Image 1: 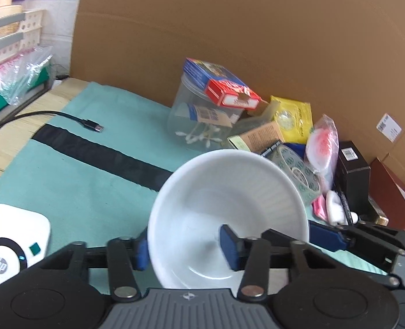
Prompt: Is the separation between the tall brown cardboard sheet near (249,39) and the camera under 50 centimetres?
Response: Yes

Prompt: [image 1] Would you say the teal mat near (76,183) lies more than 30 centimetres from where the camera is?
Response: No

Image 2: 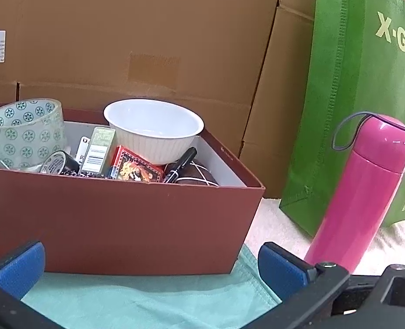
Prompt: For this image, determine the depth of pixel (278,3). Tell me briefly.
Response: About 44.0 centimetres from the camera.

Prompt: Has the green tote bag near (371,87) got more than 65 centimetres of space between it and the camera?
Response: No

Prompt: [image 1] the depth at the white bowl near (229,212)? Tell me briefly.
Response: 16.4 centimetres, roughly.

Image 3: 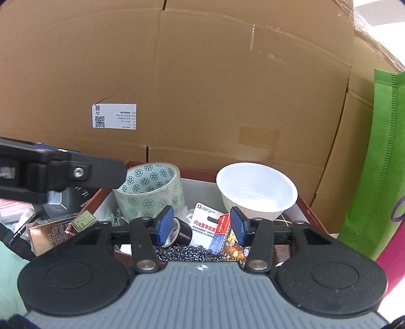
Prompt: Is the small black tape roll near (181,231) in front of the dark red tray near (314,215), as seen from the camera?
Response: Yes

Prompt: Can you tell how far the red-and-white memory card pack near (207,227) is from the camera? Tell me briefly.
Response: Roughly 22.1 centimetres.

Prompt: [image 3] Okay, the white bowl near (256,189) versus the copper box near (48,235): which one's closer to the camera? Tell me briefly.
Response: Should be the copper box.

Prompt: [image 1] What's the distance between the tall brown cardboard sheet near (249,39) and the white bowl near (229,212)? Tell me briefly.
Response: Somewhere around 24.8 centimetres.

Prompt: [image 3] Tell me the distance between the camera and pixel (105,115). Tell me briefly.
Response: Depth: 27.0 centimetres.

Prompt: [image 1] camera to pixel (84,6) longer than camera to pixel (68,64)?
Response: No

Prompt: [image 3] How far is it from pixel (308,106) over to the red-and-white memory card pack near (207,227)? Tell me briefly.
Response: About 25.3 centimetres.

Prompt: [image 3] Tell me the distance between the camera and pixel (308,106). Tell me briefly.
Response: Around 27.5 centimetres.

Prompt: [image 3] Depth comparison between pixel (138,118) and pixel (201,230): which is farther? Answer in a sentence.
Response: Pixel (138,118) is the more distant one.

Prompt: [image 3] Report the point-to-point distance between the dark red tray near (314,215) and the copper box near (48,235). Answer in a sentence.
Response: My estimate is 36.4 centimetres.

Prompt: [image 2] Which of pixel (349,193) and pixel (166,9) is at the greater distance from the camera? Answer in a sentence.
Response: Pixel (166,9) is farther.

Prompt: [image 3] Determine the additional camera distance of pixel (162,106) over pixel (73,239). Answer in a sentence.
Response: Pixel (162,106) is 20.5 centimetres farther back.

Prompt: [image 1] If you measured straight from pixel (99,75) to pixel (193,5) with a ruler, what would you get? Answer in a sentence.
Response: They're about 19.1 centimetres apart.

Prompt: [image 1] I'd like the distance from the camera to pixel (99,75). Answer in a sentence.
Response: Its depth is about 31.1 centimetres.

